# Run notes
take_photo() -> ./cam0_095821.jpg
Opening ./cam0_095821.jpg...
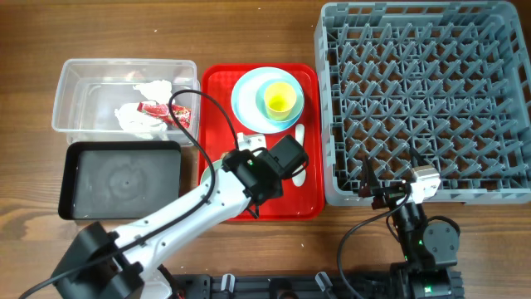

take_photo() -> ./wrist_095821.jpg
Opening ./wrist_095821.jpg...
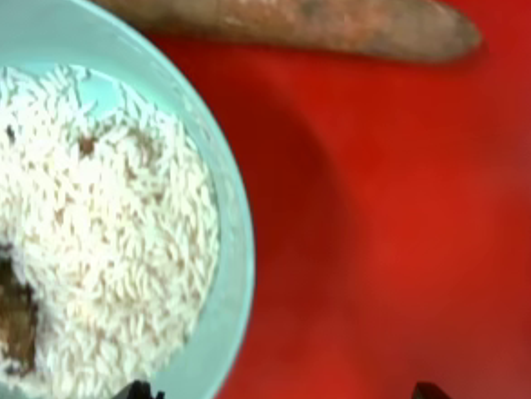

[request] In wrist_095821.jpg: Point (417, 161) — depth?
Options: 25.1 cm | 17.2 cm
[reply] 17.2 cm
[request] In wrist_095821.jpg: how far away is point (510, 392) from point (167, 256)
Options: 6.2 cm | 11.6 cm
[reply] 11.6 cm
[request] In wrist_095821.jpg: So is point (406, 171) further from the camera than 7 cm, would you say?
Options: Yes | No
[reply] Yes
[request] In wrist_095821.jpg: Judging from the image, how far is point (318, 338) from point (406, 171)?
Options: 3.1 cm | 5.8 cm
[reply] 5.8 cm
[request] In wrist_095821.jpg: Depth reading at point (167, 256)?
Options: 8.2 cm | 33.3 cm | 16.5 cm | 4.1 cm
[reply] 16.5 cm
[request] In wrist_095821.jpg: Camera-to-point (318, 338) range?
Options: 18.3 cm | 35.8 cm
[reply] 18.3 cm
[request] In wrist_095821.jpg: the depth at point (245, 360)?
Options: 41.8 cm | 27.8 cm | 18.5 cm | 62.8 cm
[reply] 18.5 cm
